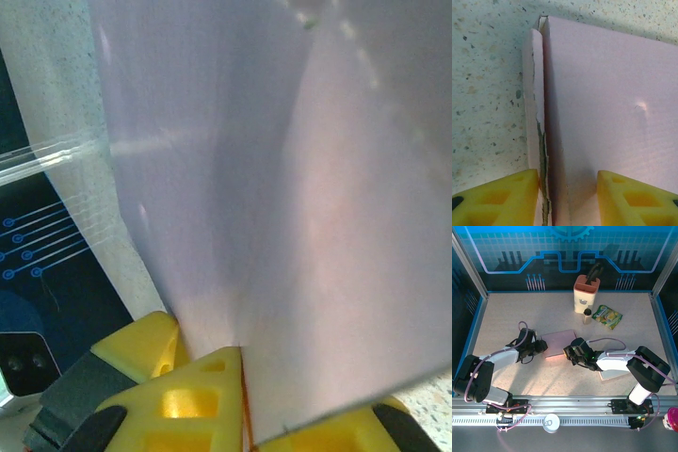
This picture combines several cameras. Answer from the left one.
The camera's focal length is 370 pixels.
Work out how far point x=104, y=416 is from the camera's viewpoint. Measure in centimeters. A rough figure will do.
6 cm.
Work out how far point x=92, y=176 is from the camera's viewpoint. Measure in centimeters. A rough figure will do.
40 cm.
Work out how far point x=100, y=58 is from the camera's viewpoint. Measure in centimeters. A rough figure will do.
24 cm.
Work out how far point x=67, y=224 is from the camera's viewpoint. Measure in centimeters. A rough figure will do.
71 cm.
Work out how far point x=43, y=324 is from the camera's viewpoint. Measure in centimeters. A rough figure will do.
62 cm.
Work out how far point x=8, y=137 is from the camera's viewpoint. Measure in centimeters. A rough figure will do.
67 cm.
